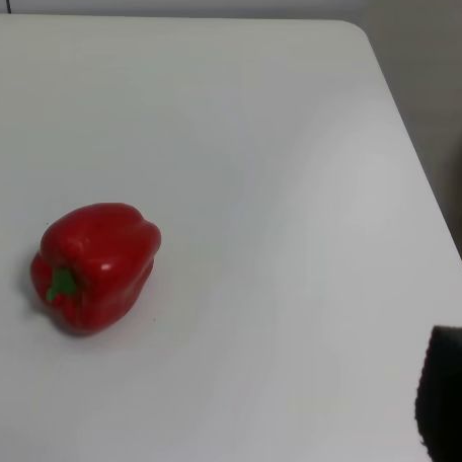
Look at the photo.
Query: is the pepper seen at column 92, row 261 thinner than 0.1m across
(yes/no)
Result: Yes
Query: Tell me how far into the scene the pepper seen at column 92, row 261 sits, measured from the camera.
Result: Around 14.7in
